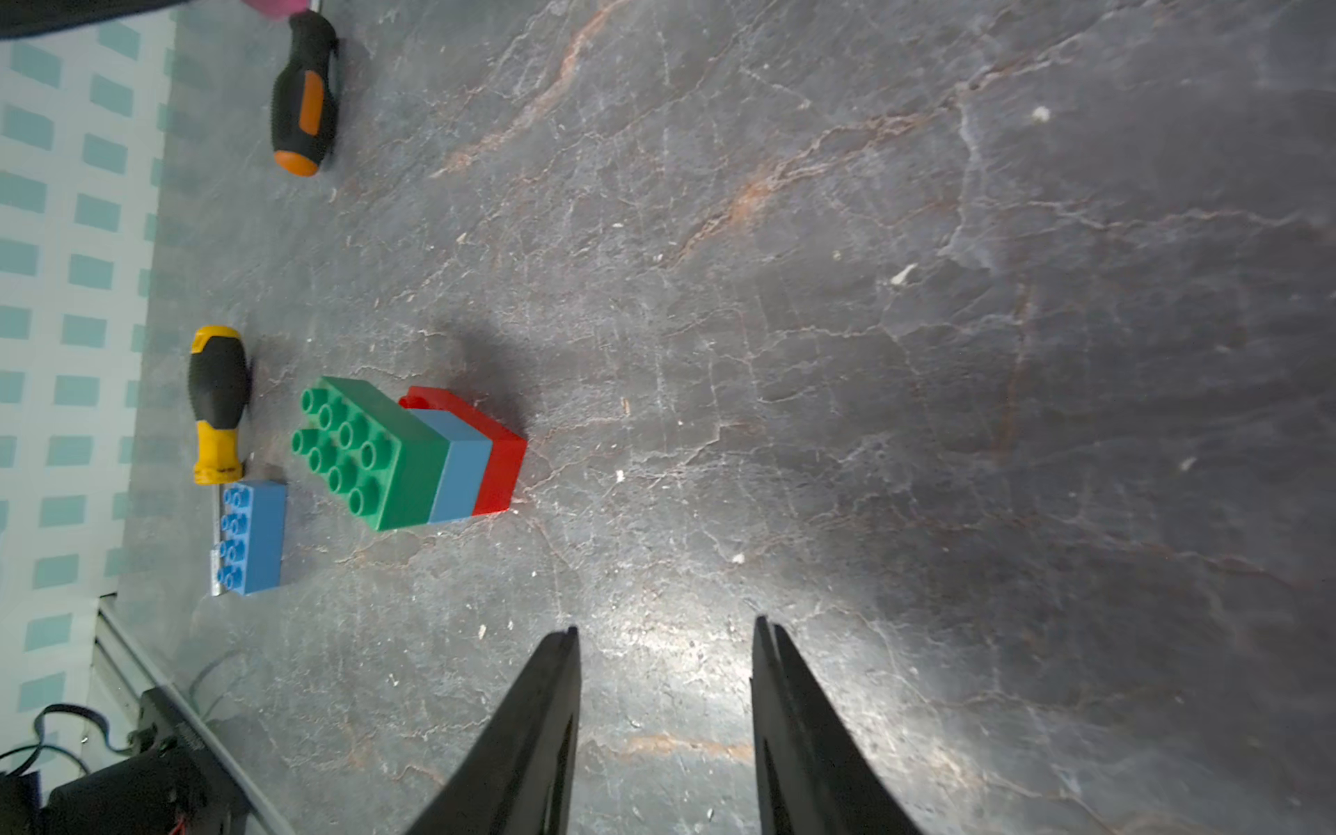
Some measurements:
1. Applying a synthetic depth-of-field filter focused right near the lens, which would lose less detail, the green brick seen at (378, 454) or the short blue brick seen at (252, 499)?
the green brick
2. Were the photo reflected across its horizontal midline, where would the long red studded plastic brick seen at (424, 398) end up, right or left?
left
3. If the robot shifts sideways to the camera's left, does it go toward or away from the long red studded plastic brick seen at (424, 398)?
toward
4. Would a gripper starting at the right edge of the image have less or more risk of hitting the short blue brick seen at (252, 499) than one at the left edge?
less
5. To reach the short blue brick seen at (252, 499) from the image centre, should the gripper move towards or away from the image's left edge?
towards
